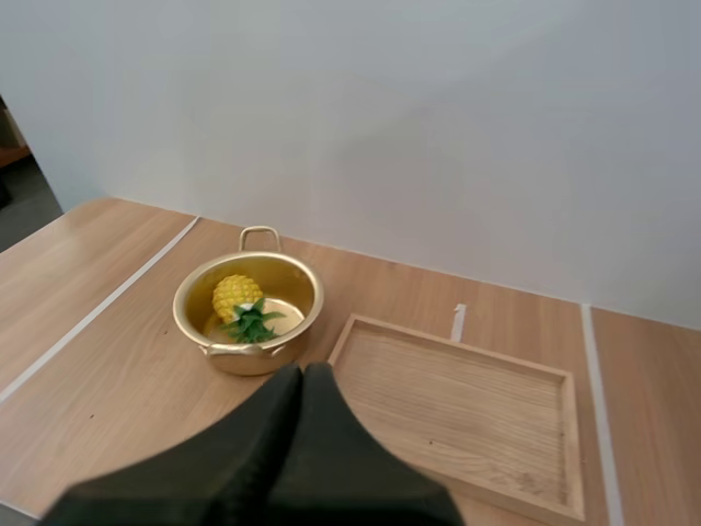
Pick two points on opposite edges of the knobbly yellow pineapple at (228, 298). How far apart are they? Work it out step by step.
Actual size ~ 5.7 cm
Edges: (215, 310), (252, 279)
Size in the image = sqrt((252 - 215)**2 + (310 - 279)**2) = 48 px
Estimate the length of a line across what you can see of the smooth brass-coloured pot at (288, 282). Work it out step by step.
Actual size ~ 15.3 cm
Edges: (204, 353), (300, 262)
Size in the image = sqrt((300 - 204)**2 + (353 - 262)**2) = 132 px
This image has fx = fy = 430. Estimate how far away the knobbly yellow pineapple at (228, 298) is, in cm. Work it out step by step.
Depth = focal length * actual size / size in the image = 430 * 5.7 / 48 = 51.1 cm
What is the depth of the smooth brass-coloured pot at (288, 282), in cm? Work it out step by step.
Depth = focal length * actual size / size in the image = 430 * 15.3 / 132 = 49.8 cm
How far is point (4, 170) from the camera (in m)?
2.287
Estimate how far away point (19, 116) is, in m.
0.682
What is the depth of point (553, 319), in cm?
58.4
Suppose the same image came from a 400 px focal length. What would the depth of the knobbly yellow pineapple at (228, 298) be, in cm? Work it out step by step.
Depth = focal length * actual size / size in the image = 400 * 5.7 / 48 = 47.5 cm
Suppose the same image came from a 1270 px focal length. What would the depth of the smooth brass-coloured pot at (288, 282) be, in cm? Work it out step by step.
Depth = focal length * actual size / size in the image = 1270 * 15.3 / 132 = 147.2 cm
